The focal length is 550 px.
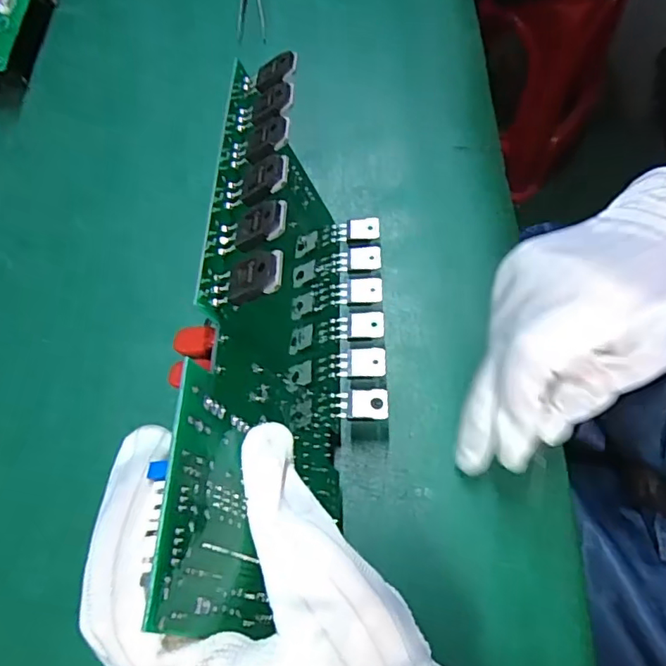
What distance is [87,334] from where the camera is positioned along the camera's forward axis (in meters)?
0.327

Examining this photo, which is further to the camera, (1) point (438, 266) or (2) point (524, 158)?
(2) point (524, 158)

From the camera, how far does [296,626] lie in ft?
0.528

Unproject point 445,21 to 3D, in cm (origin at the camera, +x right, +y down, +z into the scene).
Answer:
(8.6, -23.8, 41.8)

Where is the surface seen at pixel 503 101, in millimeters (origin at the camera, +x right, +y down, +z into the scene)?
(402, -546, 1286)

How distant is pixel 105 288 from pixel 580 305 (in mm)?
270

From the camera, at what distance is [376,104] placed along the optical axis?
0.395 meters

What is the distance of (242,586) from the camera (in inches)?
6.69

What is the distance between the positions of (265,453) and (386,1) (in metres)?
0.400

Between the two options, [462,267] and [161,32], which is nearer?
[462,267]

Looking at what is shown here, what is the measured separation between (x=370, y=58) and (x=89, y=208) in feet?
0.763

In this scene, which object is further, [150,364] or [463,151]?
[463,151]

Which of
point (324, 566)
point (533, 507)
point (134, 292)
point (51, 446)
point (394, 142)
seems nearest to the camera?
point (324, 566)

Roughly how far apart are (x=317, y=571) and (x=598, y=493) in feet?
0.872

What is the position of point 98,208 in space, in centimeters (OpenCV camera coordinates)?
(-15.8, -8.4, 36.8)

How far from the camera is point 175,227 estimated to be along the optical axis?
0.359 m

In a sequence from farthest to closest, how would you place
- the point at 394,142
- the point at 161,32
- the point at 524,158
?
the point at 524,158, the point at 161,32, the point at 394,142

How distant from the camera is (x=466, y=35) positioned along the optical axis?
0.407 meters

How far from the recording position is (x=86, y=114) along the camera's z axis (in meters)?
0.408

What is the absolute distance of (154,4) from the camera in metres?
0.446

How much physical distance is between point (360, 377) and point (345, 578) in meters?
0.126

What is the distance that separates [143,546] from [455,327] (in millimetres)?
215

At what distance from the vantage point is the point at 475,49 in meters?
0.398
